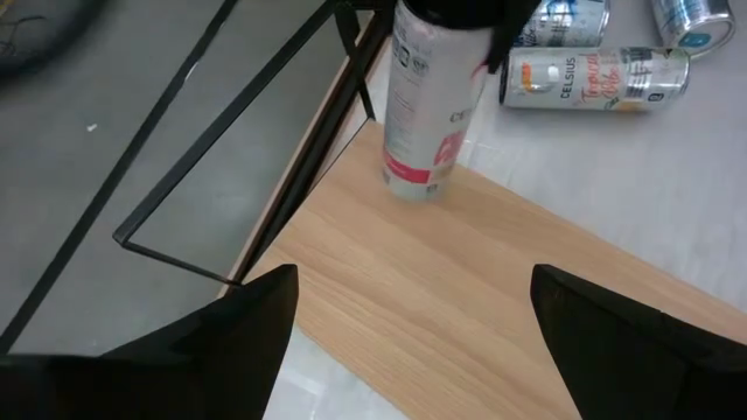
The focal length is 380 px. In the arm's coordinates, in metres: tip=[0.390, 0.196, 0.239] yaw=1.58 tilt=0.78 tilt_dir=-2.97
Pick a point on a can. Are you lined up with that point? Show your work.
Can: pixel (602, 79)
Going straight down, the gripper lands at: (434, 342)
Error right in the image ~ 0.168 m
Error up in the image ~ 0.223 m
Image right, in the arm's axes = (cos(yaw), sin(yaw)) = (cos(1.58), sin(1.58)) = (-0.009, 1.000)
Image up, in the arm's axes = (-sin(yaw), cos(yaw)) = (-1.000, -0.009)
Move = error right * image right + error up * image up = 0.168 * (-0.009, 1.000) + 0.223 * (-1.000, -0.009) = (-0.225, 0.166) m
Target = tip + move = (0.390, 0.196) + (-0.225, 0.166) = (0.165, 0.362) m
Length of the move = sqrt((-0.225)**2 + 0.166**2) = 0.280 m
Lined up (within 0.02 m)? 0.280 >= 0.02, so no
